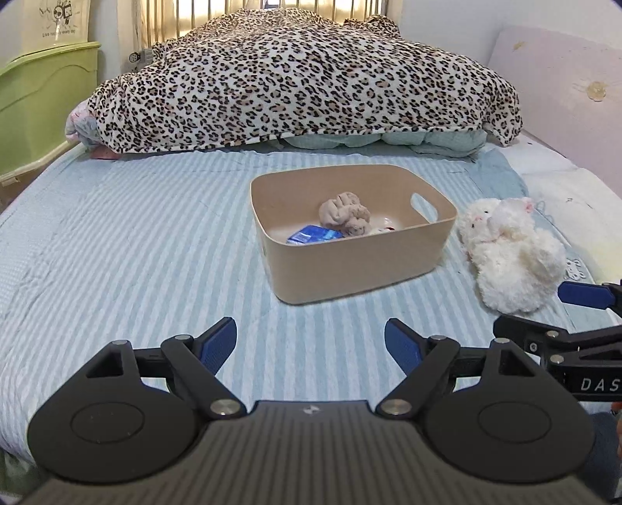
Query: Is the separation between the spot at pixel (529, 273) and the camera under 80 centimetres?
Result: yes
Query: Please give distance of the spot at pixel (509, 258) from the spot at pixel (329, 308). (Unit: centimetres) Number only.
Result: 29.4
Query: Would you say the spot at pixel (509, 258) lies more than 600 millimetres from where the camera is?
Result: no
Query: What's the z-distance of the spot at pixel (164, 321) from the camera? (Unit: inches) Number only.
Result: 13.7
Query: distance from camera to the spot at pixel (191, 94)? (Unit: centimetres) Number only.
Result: 68.1
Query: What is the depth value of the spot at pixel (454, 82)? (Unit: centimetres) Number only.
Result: 66.8
